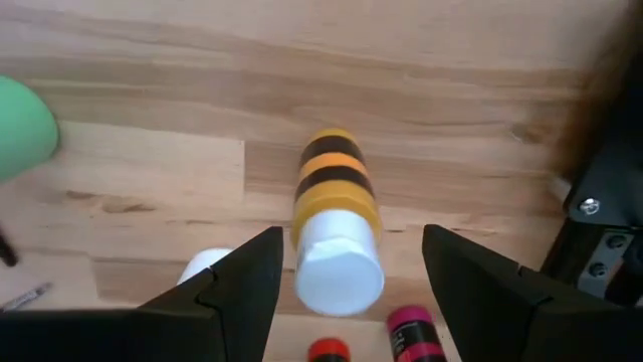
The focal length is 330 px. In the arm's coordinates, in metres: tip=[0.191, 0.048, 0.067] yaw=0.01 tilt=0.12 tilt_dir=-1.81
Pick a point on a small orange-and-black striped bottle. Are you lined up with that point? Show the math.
Small orange-and-black striped bottle: at (334, 215)
Spot straight below the gripper: (359, 236)
Gap right in the image ≈ -0.008 m
Gap up in the image ≈ 0.009 m
Image right, in the arm's axes = (cos(yaw), sin(yaw)) = (cos(0.01), sin(0.01)) = (1.000, 0.010)
Image up, in the arm's axes = (-sin(yaw), cos(yaw)) = (-0.010, 1.000)
Move = gap right × image right + gap up × image up = -0.008 × (1.000, 0.010) + 0.009 × (-0.010, 1.000) = (-0.008, 0.009) m
New position = tip + move = (0.191, 0.048) + (-0.008, 0.009) = (0.183, 0.057) m
Distance to move = √((-0.008)² + 0.009²) = 0.012 m
Lined up (within 0.02 m)? 0.012 < 0.02, so yes
